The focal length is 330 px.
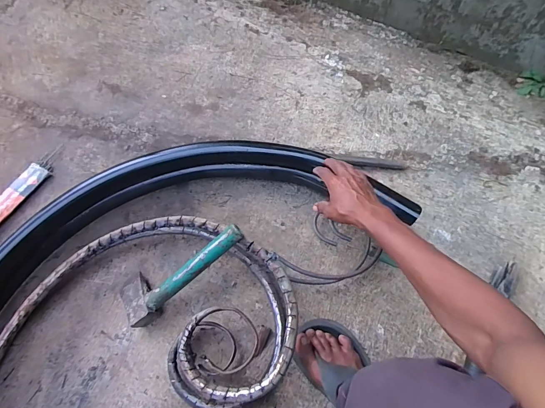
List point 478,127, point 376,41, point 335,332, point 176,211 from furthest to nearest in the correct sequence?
point 376,41, point 478,127, point 176,211, point 335,332

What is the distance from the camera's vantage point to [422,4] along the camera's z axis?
2.740 ft

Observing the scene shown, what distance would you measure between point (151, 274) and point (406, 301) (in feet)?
1.678

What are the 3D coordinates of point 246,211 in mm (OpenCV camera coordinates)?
(-57, 16, 722)

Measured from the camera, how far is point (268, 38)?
922mm

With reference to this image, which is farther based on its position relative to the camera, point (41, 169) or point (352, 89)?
point (352, 89)

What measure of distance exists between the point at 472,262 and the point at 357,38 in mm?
647

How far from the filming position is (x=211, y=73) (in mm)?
873

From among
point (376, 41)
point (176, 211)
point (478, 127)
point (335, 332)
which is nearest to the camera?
point (335, 332)

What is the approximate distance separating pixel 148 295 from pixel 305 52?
2.370ft

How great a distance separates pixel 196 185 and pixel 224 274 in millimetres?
211

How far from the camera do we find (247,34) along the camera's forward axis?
0.926m

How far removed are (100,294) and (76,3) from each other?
873 mm

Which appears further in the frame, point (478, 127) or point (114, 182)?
point (478, 127)

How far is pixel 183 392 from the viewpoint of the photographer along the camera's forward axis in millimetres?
567

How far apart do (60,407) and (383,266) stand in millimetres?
653

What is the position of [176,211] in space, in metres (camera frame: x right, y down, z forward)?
(-0.211, 0.017, 0.726)

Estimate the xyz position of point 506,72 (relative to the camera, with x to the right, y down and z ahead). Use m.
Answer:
(0.616, -0.345, 0.872)

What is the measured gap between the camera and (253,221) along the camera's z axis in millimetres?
714

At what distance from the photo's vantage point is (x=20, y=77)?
87.1cm

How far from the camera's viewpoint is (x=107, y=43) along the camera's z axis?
0.919 m

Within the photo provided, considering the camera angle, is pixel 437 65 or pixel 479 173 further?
pixel 437 65

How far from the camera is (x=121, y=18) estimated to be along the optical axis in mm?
952
